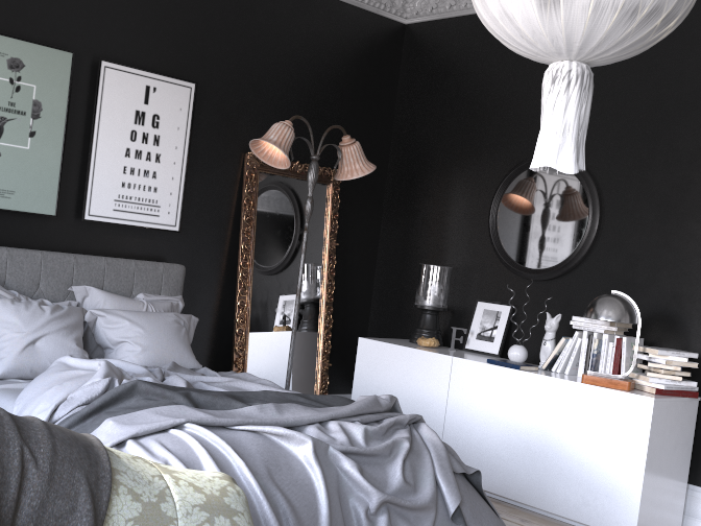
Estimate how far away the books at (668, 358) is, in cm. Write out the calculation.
Endpoints: (648, 357), (687, 361)
True span ≈ 24.7 cm
Apparent span = sqrt((687 - 648)^2 + (361 - 357)^2) = 39 px
Focal length ≈ 920 px
Depth = focal length * true span / apparent span = 920 * 24.7 / 39 = 582.7 cm
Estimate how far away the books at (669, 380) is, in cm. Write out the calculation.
Endpoints: (632, 376), (697, 385)
True span ≈ 40.3 cm
Apparent span = sqrt((697 - 632)^2 + (385 - 376)^2) = 66 px
Depth = focal length * true span / apparent span = 920 * 40.3 / 66 = 561.8 cm
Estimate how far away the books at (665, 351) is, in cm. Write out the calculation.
Endpoints: (638, 349), (698, 356)
True span ≈ 37.2 cm
Apparent span = sqrt((698 - 638)^2 + (356 - 349)^2) = 60 px
Depth = focal length * true span / apparent span = 920 * 37.2 / 60 = 570.4 cm
